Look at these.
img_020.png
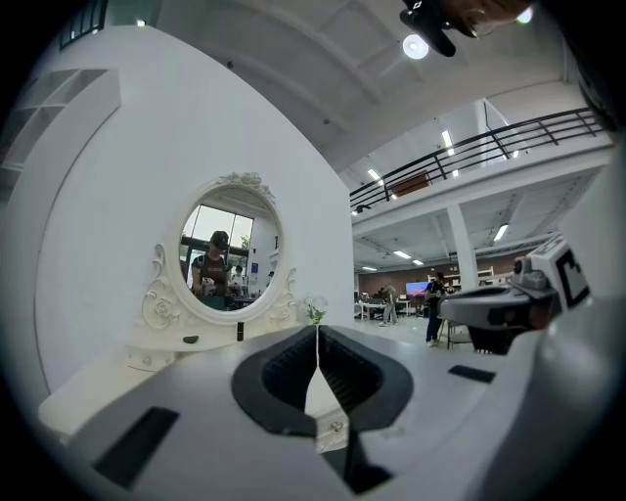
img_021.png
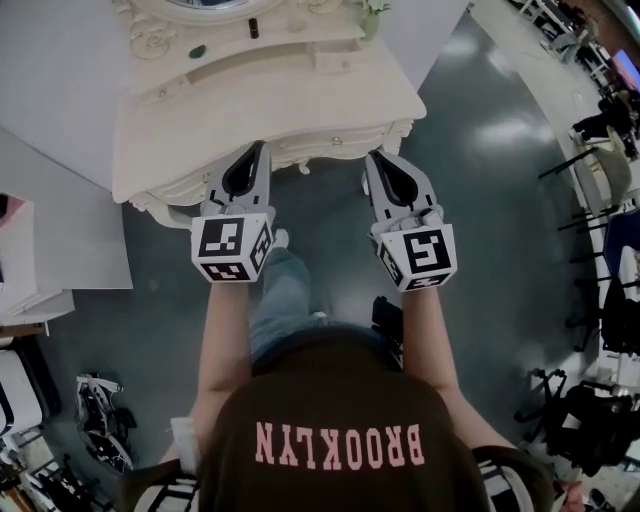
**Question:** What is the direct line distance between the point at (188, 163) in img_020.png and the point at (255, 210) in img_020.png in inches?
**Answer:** 15.3

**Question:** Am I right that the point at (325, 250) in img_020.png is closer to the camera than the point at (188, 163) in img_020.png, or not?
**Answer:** no

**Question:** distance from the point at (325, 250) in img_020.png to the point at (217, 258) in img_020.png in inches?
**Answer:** 24.7

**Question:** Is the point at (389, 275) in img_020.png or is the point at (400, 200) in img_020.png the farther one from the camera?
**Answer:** point at (389, 275) in img_020.png

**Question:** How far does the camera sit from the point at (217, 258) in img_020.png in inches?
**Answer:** 21.9

